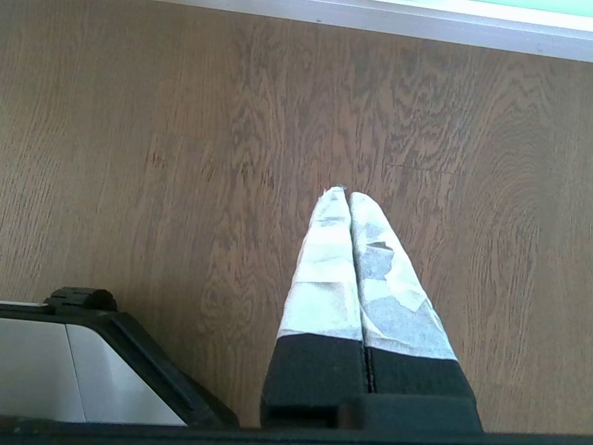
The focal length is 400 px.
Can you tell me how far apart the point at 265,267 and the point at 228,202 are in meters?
0.125

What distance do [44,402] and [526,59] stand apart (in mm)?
848

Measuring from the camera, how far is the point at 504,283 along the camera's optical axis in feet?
2.149

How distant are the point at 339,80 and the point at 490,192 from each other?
322mm

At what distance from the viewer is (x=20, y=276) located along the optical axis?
0.674 metres

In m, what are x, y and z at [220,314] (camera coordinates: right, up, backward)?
(-0.124, -0.151, -0.660)

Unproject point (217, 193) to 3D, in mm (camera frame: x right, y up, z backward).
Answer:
(-132, 49, -675)

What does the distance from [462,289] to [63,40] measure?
0.808 meters

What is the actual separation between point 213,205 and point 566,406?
0.680 metres

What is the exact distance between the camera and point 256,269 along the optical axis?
0.664m

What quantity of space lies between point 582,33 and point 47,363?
85.8 centimetres

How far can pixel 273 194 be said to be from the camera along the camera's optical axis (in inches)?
26.47

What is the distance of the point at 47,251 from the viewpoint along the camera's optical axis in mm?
676

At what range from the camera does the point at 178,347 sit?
658mm

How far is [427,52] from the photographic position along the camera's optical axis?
0.681 meters

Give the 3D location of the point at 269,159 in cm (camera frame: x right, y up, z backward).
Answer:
(-4.5, 10.6, -67.7)

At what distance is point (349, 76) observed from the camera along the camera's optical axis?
0.682 m

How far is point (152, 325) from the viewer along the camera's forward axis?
26.01 inches
